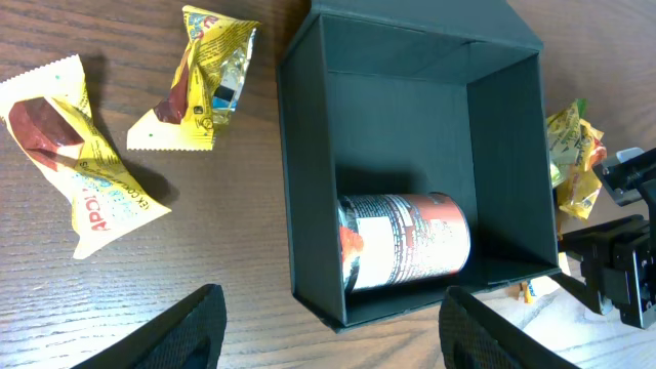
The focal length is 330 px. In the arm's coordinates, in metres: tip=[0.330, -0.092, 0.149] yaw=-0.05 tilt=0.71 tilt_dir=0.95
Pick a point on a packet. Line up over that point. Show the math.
Packet: pixel (44, 98)
Going straight down, the gripper lands at: (235, 255)
Error right in the picture ≈ -0.108 m
Error up in the picture ≈ 0.086 m
Picture right, in the arm's axes = (cos(yaw), sin(yaw)) = (cos(-0.05), sin(-0.05)) = (0.999, -0.050)
Picture up, in the arm's axes = (-sin(yaw), cos(yaw)) = (0.050, 0.999)
Move = error right × picture right + error up × picture up = -0.108 × (0.999, -0.050) + 0.086 × (0.050, 0.999) = (-0.104, 0.091) m
Target = tip + move = (0.330, -0.092) + (-0.104, 0.091) = (0.226, -0.001) m
Distance to move = √((-0.104)² + 0.091²) = 0.138 m
Lined up before the move (within 0.02 m)? 0.138 ≥ 0.02, so no
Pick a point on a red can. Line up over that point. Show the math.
Red can: pixel (404, 231)
Going straight down, the gripper lands at: (235, 255)
Error right in the picture ≈ 0.093 m
Error up in the picture ≈ 0.019 m
Picture right, in the arm's axes = (cos(yaw), sin(yaw)) = (cos(-0.05), sin(-0.05)) = (0.999, -0.050)
Picture up, in the arm's axes = (-sin(yaw), cos(yaw)) = (0.050, 0.999)
Move = error right × picture right + error up × picture up = 0.093 × (0.999, -0.050) + 0.019 × (0.050, 0.999) = (0.094, 0.014) m
Target = tip + move = (0.330, -0.092) + (0.094, 0.014) = (0.424, -0.078) m
Distance to move = √(0.094² + 0.014²) = 0.095 m
Lined up before the move (within 0.02 m)? 0.095 ≥ 0.02, so no
